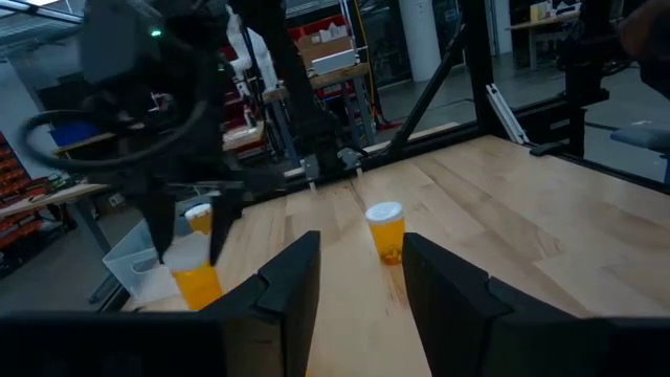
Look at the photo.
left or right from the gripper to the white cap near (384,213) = right
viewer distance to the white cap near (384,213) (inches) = 15.8
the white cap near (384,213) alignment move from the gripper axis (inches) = right by 1.7 and down by 4.1
